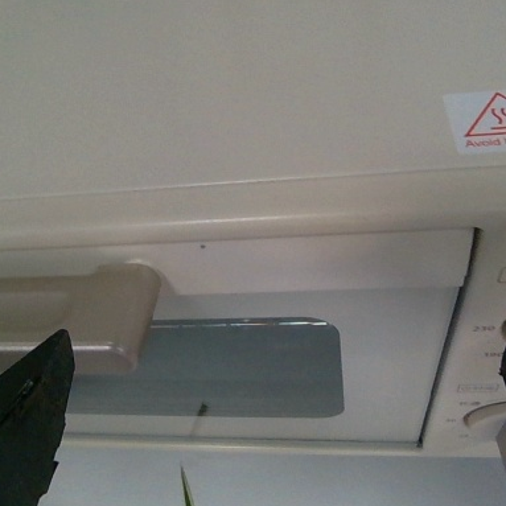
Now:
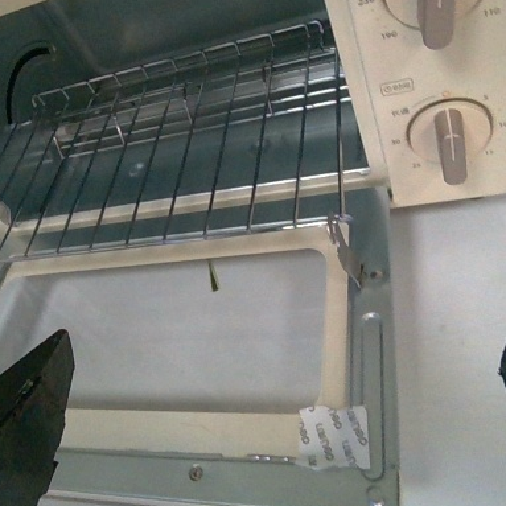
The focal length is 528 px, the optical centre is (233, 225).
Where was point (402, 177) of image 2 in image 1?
[442, 441]
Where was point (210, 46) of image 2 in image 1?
hidden
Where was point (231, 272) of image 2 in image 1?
[210, 493]
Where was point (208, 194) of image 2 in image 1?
[196, 420]
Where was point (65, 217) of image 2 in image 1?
out of view
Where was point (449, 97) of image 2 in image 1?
out of view
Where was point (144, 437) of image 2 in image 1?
out of view
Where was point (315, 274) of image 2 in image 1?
out of view
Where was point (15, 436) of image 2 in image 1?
on the gripper
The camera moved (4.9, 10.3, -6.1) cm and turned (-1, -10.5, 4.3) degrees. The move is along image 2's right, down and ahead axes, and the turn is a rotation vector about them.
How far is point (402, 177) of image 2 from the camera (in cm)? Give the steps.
Match in image 1: (442, 441)
Lens distortion: small
With the camera's turn undone = (442, 441) rotated by (1, 10.5, -4.3) degrees = (580, 430)
Shift in y = 430 - 177 = 253 px
Pixels from centre = 430 - 225 = 205 px
Depth = (focal length · move down - pixels from centre · move ahead) / shift = (528 · 10.3 - 205 · (-6.1)) / 253 = (5438.4 - (-1250.5)) / 253 = 6688.9 / 253 = 26.4 cm
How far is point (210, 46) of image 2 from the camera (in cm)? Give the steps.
Match in image 1: hidden, so can't triangulate
Depth by eye ≈ 42.7 cm
